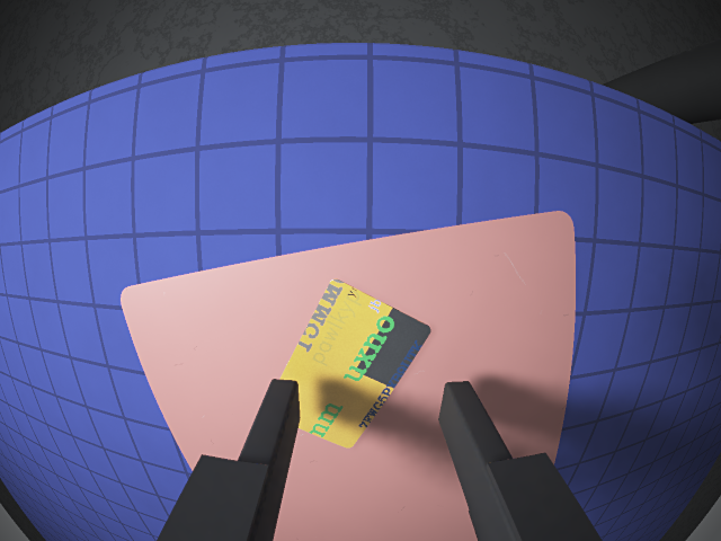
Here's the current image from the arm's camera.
Query: Estimate depth: the card near (350, 362).
(A) 16 cm (B) 24 cm
Result: A
Query: Is the spot at (152, 497) or the spot at (656, 282) the nearer one?
(A) the spot at (152, 497) (B) the spot at (656, 282)
Result: B
Query: Tell me the distance from the viewpoint to the spot at (49, 384).
(A) 78 cm (B) 36 cm (C) 8 cm (D) 16 cm
Result: D
Query: Distance of the spot at (222, 136) from the lens?
(A) 13 cm (B) 22 cm
Result: A
Query: Say the depth of the spot at (322, 272).
(A) 15 cm (B) 30 cm
Result: A
Query: Depth check: which is nearer the camera, the spot at (239, 142) or the spot at (411, 488)?
(A) the spot at (239, 142) (B) the spot at (411, 488)
Result: A
